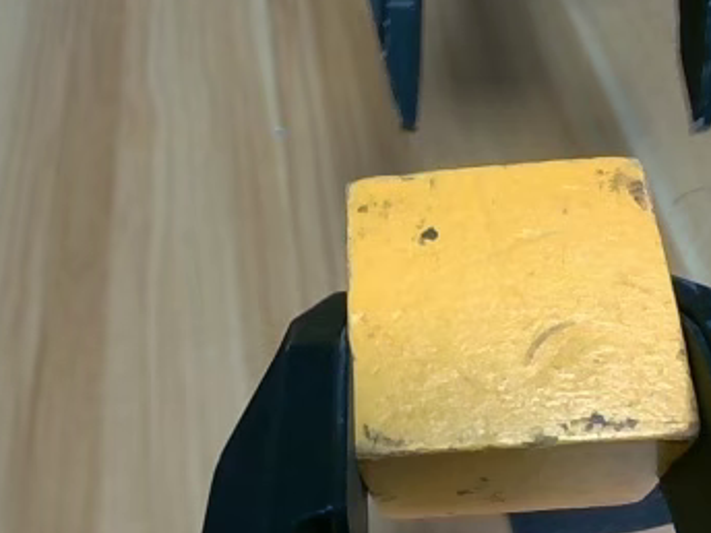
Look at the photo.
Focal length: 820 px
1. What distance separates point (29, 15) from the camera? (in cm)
46.9
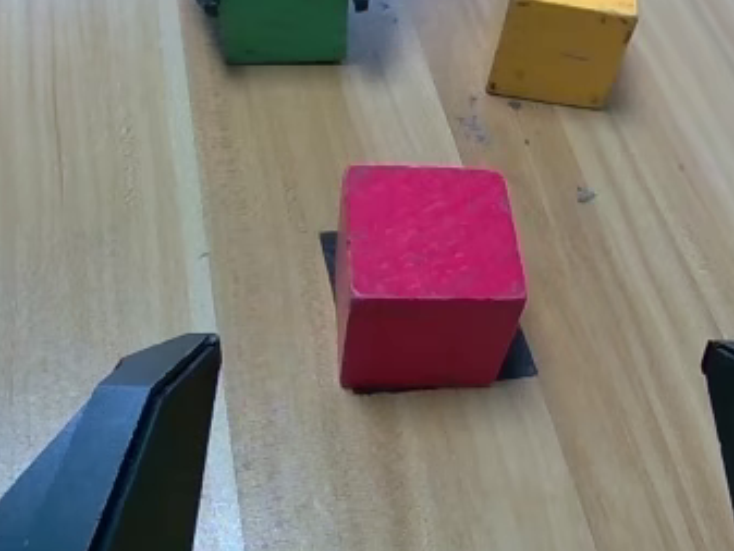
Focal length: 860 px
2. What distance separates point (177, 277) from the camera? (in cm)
23.5
